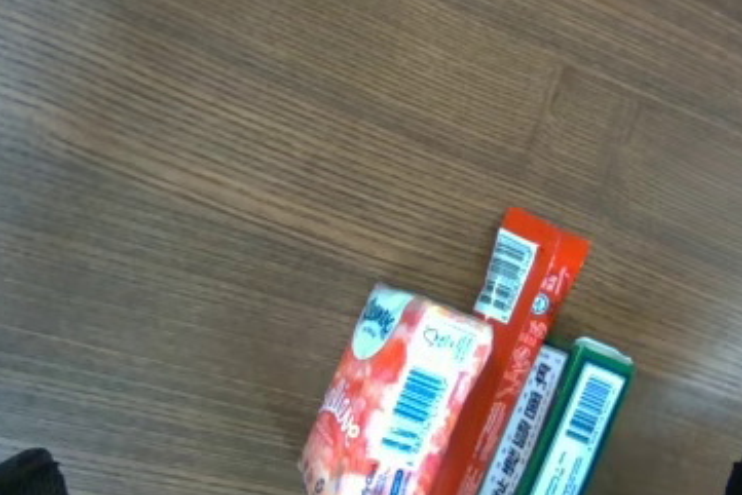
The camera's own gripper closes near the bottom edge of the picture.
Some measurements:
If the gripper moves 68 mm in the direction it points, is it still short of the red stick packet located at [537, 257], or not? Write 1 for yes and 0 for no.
1
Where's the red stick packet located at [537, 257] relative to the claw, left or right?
The red stick packet located at [537, 257]? right.
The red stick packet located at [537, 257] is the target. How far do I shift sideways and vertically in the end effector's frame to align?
It's 52 mm right and 41 mm down.
